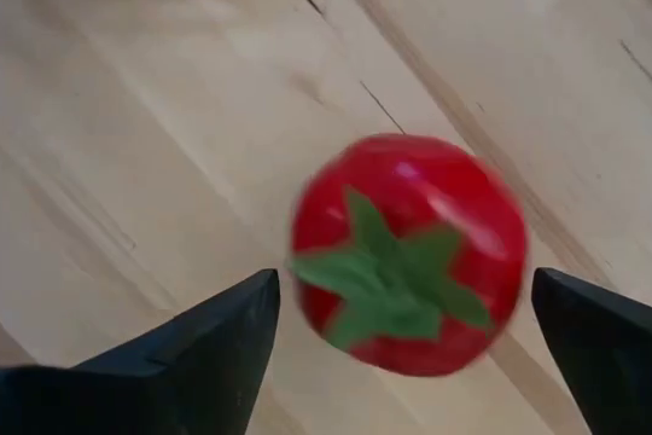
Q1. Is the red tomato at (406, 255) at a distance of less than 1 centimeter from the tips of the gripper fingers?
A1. No.

